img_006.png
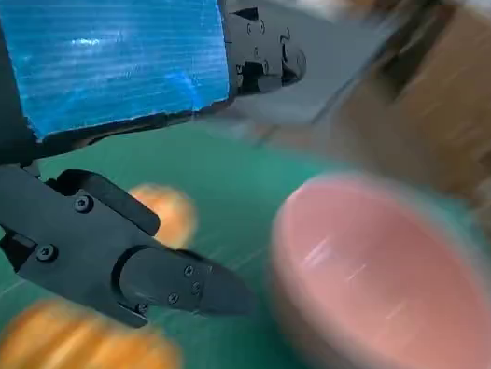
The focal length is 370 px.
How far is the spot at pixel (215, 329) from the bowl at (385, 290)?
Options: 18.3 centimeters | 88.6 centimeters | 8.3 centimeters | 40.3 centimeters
18.3 centimeters

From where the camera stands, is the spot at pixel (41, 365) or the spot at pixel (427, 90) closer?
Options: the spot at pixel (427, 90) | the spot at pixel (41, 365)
the spot at pixel (41, 365)

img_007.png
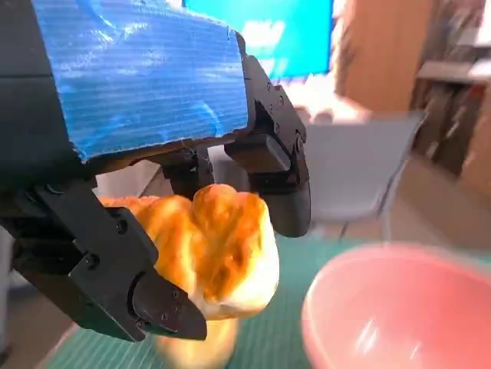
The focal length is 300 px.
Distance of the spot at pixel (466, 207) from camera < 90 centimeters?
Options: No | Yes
No

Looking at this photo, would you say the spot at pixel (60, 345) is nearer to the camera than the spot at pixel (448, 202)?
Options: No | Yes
Yes

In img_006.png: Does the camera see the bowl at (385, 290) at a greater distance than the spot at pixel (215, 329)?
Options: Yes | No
Yes

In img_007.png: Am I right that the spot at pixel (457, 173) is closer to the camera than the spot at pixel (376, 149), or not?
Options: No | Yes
No

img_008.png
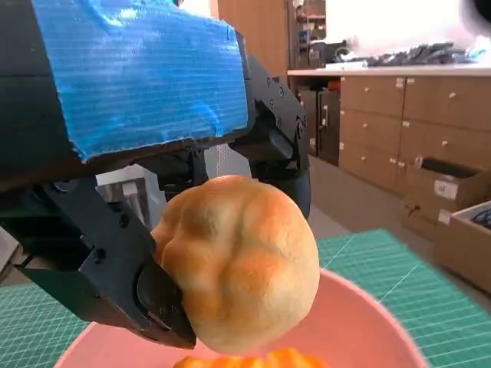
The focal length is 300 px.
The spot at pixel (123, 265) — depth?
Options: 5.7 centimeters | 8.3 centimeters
8.3 centimeters

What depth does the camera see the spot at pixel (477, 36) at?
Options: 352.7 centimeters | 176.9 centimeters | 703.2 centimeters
176.9 centimeters

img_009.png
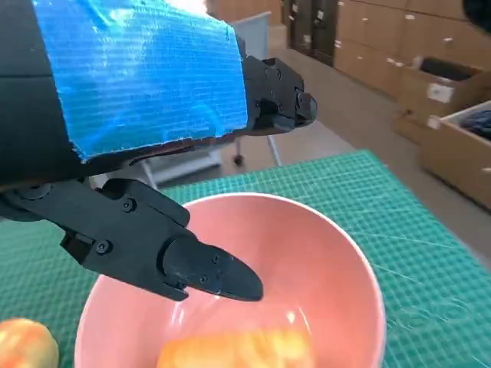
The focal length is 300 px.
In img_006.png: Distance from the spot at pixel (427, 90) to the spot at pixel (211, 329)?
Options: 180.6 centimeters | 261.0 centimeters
261.0 centimeters

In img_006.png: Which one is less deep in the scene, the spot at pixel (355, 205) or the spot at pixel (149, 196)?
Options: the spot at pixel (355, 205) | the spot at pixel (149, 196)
the spot at pixel (149, 196)

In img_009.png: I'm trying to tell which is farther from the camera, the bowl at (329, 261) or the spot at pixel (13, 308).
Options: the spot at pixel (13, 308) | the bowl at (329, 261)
the spot at pixel (13, 308)

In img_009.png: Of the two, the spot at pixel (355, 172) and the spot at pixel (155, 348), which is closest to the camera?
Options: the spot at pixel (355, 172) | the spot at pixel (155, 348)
the spot at pixel (155, 348)

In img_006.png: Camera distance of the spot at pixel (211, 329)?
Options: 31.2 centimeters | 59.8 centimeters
31.2 centimeters

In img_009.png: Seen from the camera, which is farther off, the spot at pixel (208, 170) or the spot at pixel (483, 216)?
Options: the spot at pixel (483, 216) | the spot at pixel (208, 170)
the spot at pixel (208, 170)

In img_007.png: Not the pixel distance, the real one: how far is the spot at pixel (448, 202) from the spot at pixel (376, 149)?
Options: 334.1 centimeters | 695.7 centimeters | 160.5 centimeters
160.5 centimeters

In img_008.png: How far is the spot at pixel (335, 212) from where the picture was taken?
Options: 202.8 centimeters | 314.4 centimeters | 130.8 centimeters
202.8 centimeters

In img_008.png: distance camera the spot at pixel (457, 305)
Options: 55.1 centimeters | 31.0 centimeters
31.0 centimeters

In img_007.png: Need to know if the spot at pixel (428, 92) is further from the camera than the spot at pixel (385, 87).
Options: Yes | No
No

